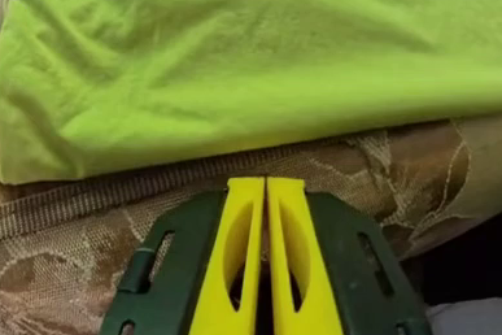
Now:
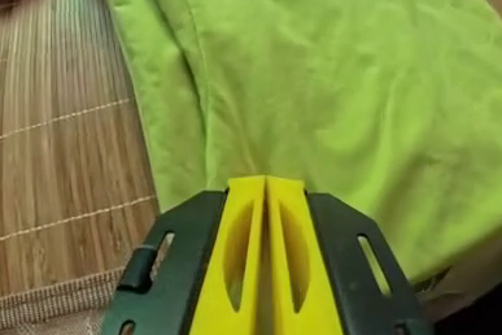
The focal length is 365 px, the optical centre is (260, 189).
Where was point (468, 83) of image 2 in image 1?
[462, 20]
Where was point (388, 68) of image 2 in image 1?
out of view
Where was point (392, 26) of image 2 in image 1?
out of view
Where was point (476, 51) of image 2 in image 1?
out of view
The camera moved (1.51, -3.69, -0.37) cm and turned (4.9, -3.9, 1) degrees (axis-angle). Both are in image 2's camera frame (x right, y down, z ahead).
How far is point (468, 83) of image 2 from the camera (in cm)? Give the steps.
Same point in image 1: (462, 20)
Lens distortion: too large to triangulate
Estimated depth: about 27.4 cm
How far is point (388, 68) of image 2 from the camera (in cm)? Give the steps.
Same point in image 1: out of view, so can't triangulate
Estimated depth: about 26.0 cm
